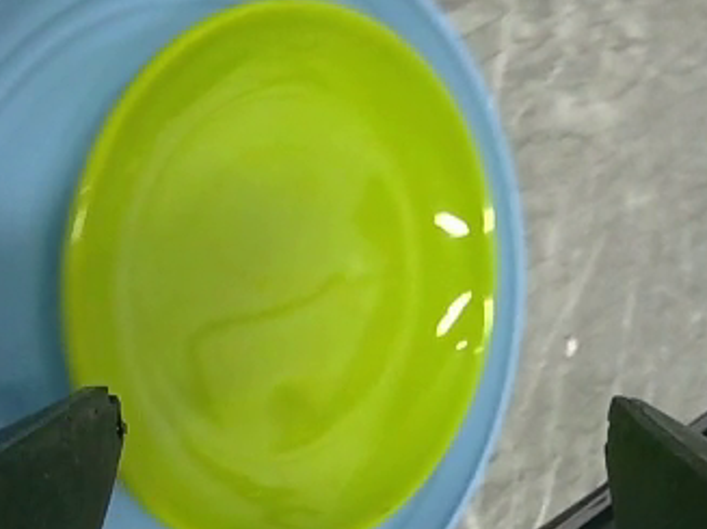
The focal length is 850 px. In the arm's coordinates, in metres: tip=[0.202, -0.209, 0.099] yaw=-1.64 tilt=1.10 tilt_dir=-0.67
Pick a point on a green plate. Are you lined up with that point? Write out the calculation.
Green plate: pixel (279, 258)
Spot straight below the gripper: (136, 373)
Gap right in the image: about 0.046 m
Gap up in the image: about 0.027 m
Image right, in the arm's axes = (cos(yaw), sin(yaw)) = (cos(-1.64), sin(-1.64)) = (-0.069, -0.998)
Image up, in the arm's axes = (-sin(yaw), cos(yaw)) = (0.998, -0.069)
Move = gap right * image right + gap up * image up = 0.046 * (-0.069, -0.998) + 0.027 * (0.998, -0.069) = (0.024, -0.048) m
Target = tip + move = (0.202, -0.209) + (0.024, -0.048) = (0.226, -0.257) m
Distance to move = sqrt(0.024^2 + (-0.048)^2) = 0.054 m
Lined up (within 0.02 m)? 0.054 >= 0.02, so no
